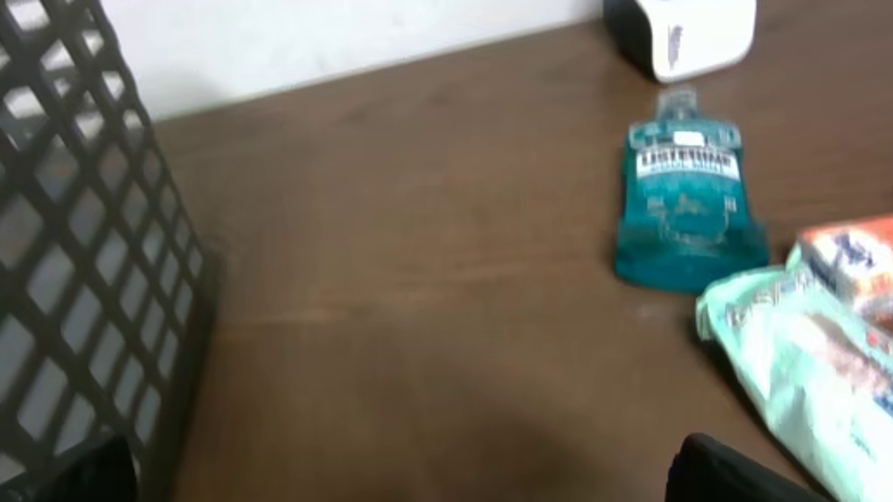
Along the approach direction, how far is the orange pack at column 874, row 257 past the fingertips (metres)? 0.169 m.
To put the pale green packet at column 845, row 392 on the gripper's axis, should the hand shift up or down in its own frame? Down.
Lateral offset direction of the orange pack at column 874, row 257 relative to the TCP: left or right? Right.
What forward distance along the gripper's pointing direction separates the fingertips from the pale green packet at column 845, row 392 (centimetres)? 10.7 cm.
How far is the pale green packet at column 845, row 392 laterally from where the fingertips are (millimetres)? Right by 180 mm.
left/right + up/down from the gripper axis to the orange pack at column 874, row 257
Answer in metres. Right by 0.228 m, then down by 0.040 m.
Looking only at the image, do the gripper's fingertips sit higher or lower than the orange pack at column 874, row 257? Lower.
